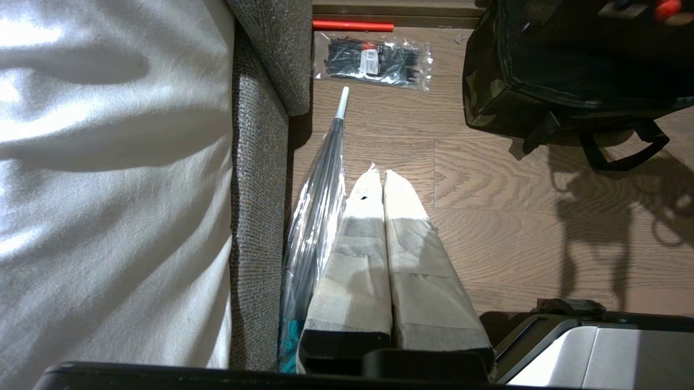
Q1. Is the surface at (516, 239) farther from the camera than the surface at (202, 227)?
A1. Yes

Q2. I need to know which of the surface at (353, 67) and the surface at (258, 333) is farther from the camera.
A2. The surface at (353, 67)

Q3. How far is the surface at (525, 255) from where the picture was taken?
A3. 63.3 centimeters

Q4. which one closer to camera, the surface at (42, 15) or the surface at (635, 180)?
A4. The surface at (42, 15)

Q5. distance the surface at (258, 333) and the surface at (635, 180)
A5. 71.2 centimeters

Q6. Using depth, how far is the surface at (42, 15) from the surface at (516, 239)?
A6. 67.6 centimeters

